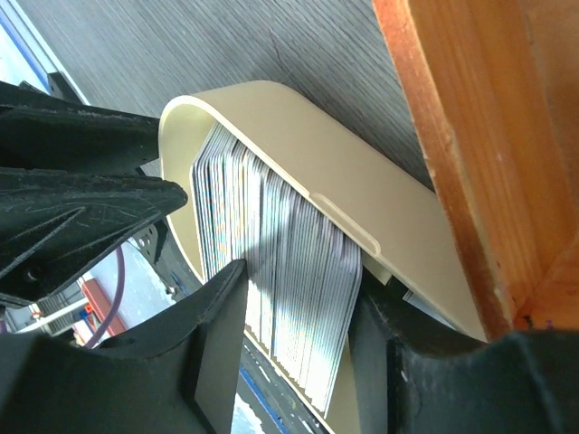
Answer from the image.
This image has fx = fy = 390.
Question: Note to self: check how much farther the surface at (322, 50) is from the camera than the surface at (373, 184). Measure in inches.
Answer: Approximately 0.9 inches.

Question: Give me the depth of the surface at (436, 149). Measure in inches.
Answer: Approximately 2.7 inches.

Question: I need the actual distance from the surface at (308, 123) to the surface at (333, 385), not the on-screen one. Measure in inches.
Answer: Approximately 3.6 inches.

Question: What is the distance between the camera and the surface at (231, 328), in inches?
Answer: Approximately 4.1 inches.

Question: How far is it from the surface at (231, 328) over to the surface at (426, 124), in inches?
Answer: Approximately 2.8 inches.

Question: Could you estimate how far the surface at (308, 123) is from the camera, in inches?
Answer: Approximately 5.3 inches.

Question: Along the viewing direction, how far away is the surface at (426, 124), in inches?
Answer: Approximately 2.7 inches.

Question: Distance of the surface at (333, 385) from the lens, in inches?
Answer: Approximately 5.4 inches.

